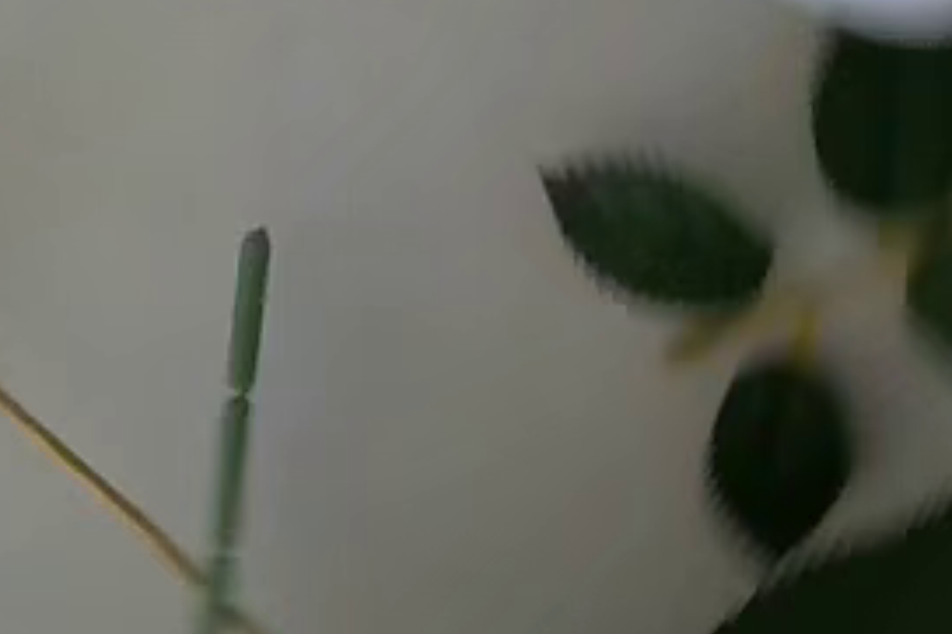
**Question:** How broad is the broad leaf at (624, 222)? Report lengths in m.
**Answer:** Looks like 0.025 m.

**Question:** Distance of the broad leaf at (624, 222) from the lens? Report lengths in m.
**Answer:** Around 0.259 m.

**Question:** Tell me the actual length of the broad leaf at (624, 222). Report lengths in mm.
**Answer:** It's 46 mm long.

